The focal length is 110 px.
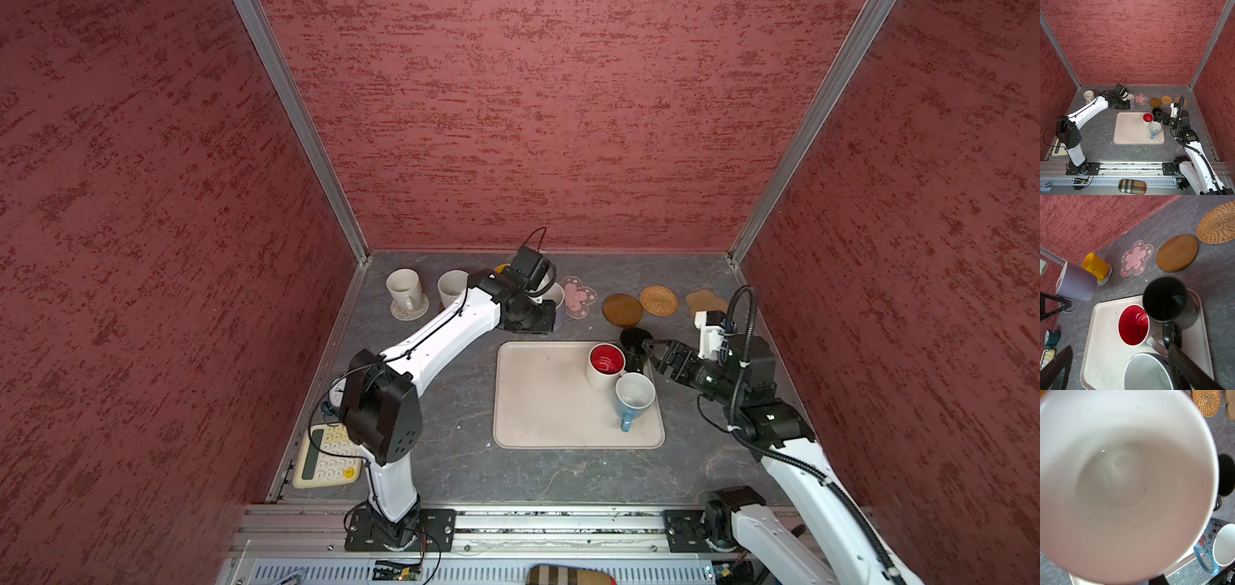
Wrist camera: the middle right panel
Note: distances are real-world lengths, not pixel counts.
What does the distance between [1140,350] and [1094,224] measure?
22.37 inches

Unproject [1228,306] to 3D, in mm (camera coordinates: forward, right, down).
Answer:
(243, 168, 25)

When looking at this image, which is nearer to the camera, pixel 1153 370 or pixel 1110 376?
pixel 1153 370

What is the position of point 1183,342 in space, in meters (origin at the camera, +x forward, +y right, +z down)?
(0.256, 0.093, 0.098)

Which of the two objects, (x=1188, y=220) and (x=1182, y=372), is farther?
(x=1188, y=220)

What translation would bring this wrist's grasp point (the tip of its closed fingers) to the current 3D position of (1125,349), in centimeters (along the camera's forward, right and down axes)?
(22.8, -2.3, 10.5)

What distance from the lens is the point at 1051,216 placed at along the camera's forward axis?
47.3 cm

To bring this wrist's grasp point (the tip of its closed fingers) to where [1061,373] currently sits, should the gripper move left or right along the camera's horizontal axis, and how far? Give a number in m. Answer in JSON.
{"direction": "left", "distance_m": 0.040}

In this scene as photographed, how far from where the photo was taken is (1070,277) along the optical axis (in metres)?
0.23

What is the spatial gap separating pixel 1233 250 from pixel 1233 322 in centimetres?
14.3

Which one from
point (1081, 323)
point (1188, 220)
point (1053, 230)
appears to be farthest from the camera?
point (1053, 230)

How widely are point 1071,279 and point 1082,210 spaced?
1.344 feet

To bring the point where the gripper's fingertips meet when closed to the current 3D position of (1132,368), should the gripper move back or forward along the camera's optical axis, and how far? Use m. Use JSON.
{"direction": "forward", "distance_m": 0.100}

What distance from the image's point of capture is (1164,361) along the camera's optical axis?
176mm

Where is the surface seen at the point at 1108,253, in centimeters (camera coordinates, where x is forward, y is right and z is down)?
(56.6, -15.8, -19.5)

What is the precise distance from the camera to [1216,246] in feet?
0.96

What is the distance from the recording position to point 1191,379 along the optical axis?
2.92 inches

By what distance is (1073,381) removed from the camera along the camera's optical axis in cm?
39.1

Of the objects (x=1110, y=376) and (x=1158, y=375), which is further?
(x=1110, y=376)

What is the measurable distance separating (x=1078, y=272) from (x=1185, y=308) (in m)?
0.23

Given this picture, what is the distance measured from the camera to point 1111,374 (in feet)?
1.03

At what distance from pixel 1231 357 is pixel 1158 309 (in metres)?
0.14

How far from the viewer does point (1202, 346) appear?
23.8 cm

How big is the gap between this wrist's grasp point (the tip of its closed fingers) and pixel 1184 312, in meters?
0.12

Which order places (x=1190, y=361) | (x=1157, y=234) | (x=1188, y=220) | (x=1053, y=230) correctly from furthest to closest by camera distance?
(x=1053, y=230)
(x=1157, y=234)
(x=1188, y=220)
(x=1190, y=361)

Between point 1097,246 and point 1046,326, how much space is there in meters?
0.60

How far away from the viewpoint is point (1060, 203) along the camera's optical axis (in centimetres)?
42.4
